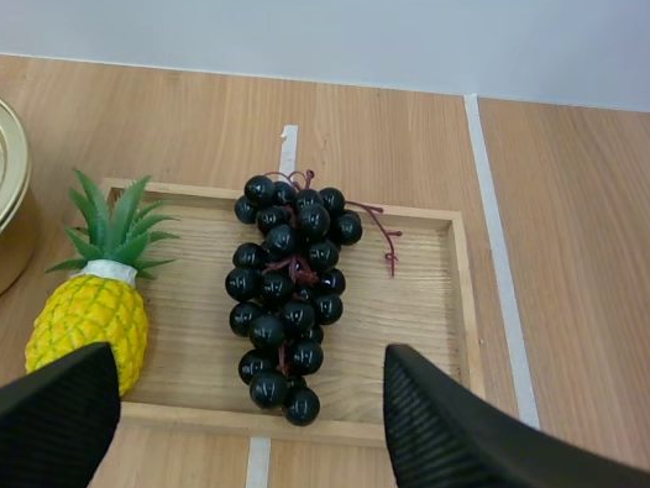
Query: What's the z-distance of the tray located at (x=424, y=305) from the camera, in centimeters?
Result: roughly 32.8 cm
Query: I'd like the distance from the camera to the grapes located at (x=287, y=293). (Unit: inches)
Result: roughly 11.2 in
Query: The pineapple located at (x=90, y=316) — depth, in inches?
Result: roughly 9.6 in
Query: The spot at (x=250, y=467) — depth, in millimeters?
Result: roughly 275 mm
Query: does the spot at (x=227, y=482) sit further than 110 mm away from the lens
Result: yes
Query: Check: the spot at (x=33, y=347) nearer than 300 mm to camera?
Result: yes
